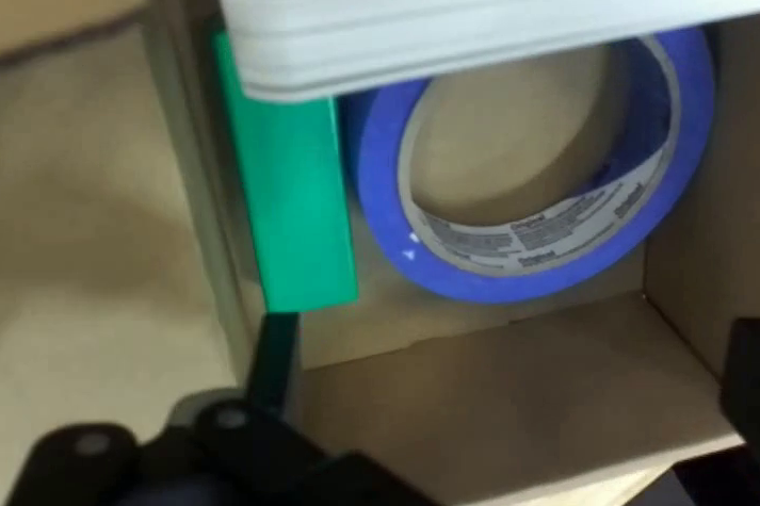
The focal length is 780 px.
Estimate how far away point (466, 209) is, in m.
0.251
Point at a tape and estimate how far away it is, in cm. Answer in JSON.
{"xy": [516, 261], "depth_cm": 24.1}
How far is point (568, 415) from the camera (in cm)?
24.8
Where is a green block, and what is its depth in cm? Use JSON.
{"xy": [284, 133], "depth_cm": 20.0}
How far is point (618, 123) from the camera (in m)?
0.244
